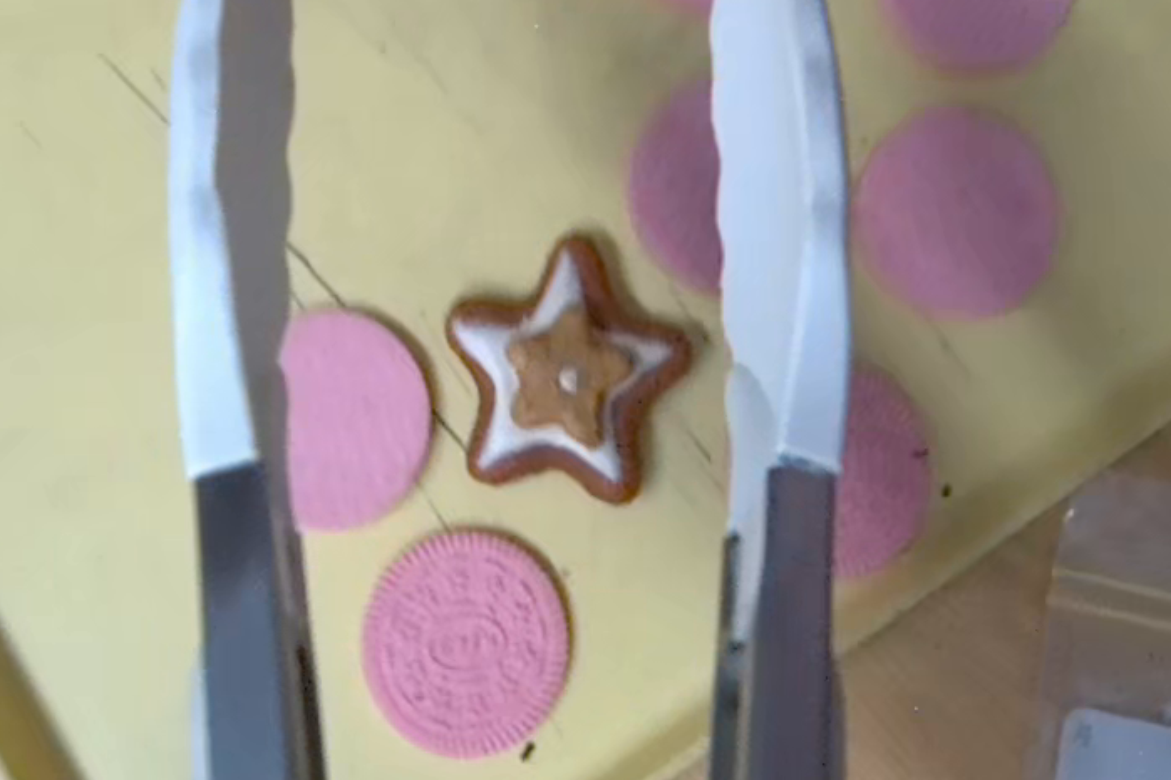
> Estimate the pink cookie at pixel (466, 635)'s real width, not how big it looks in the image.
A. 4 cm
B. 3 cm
A
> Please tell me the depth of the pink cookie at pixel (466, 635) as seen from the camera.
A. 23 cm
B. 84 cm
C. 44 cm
A
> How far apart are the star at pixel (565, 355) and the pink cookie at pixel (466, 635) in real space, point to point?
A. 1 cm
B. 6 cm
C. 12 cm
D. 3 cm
B
